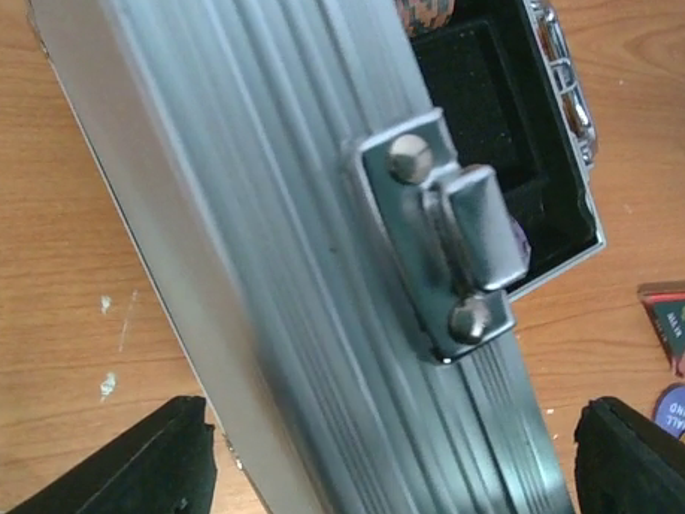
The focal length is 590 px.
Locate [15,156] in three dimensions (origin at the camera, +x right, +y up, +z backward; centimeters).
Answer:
(-14.7, 4.6, -27.1)

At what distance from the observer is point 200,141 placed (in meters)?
0.064

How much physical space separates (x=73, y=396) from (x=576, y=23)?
1.180 feet

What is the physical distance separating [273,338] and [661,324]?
396 mm

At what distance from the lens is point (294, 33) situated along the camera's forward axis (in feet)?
0.217

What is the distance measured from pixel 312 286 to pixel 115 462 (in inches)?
1.23

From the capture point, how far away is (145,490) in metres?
0.074

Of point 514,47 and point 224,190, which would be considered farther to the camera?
point 514,47

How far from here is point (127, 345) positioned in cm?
29.1

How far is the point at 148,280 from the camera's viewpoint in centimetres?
29.1

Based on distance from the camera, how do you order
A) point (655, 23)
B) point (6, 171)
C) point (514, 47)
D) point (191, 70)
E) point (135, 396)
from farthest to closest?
point (655, 23)
point (514, 47)
point (135, 396)
point (6, 171)
point (191, 70)

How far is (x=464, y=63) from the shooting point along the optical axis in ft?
1.056

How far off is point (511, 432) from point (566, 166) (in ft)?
0.917

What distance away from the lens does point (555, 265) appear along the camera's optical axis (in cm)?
32.9

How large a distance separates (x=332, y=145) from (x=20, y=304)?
25.5cm

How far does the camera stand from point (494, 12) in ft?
1.024

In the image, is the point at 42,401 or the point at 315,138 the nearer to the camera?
the point at 315,138

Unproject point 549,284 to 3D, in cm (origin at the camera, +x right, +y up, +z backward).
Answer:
(13.3, -1.8, -36.6)

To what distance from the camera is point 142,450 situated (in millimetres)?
74

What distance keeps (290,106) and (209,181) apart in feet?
0.041

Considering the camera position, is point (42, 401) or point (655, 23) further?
point (655, 23)

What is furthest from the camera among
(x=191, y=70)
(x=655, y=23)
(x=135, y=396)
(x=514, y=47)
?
(x=655, y=23)

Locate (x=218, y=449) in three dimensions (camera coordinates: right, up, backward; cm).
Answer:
(-6.2, -9.7, -30.7)
